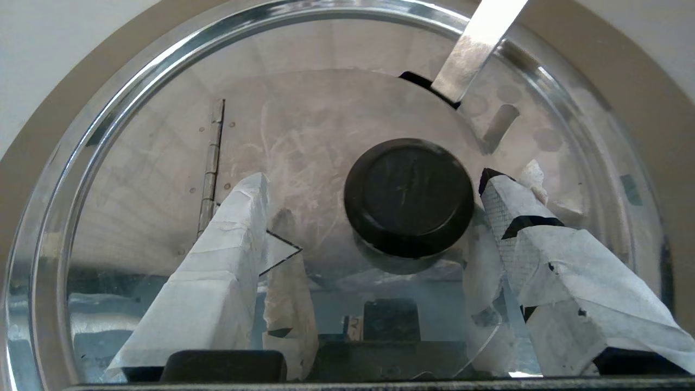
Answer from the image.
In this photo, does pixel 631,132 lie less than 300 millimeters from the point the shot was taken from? yes
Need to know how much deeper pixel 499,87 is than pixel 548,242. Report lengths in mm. about 73 millimeters
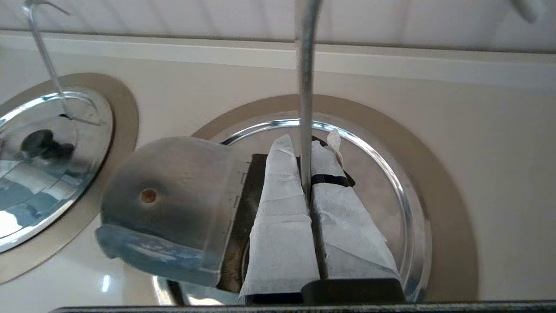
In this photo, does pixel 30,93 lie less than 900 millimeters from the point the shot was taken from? yes
